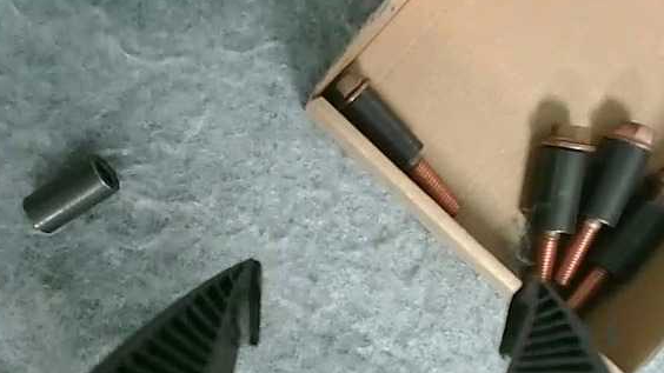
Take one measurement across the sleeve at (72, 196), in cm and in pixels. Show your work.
True size ≈ 1.9 cm
Edges: (57, 174), (83, 212)
Size in pixels = sqrt((83 - 57)^2 + (212 - 174)^2) = 46 px
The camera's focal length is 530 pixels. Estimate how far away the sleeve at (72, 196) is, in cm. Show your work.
Distance = focal length * true size / size in pixels = 530 * 1.9 / 46 = 21.9 cm
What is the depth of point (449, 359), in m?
0.236
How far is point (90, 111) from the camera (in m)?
0.221
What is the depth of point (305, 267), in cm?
23.0
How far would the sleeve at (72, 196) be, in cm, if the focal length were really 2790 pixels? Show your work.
Distance = focal length * true size / size in pixels = 2790 * 1.9 / 46 = 115.2 cm
